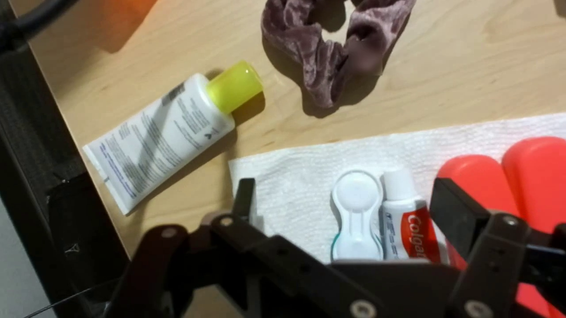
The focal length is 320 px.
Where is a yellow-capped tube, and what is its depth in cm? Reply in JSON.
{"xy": [158, 141], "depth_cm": 19.7}
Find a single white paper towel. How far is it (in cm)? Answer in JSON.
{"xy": [287, 185], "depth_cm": 21.0}
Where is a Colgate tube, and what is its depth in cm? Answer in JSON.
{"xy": [409, 228], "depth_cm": 19.0}
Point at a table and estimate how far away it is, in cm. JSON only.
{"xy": [486, 92], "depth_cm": 19.9}
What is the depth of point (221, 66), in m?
0.212
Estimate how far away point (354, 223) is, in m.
0.200
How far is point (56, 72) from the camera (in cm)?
22.2
